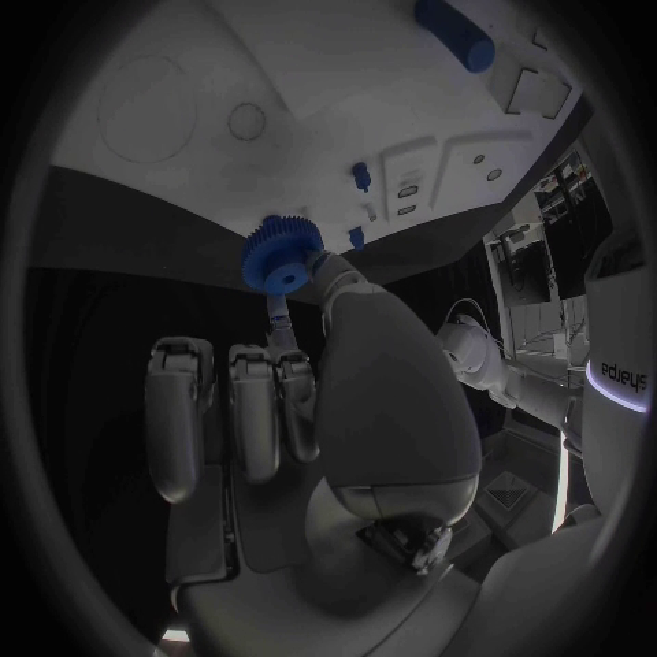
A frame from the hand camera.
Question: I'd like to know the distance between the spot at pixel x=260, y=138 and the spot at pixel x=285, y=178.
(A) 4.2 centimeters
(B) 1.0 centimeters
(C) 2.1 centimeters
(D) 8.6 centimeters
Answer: A

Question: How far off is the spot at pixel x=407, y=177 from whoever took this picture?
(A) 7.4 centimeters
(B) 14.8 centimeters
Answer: B

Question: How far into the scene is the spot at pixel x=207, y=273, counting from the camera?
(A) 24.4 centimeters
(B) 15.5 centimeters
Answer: A

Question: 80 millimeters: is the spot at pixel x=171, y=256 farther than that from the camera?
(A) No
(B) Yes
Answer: B

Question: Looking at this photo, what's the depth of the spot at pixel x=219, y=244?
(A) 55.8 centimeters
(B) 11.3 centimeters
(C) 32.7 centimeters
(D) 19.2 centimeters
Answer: D

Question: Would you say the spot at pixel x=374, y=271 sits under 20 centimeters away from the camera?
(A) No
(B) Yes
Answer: A

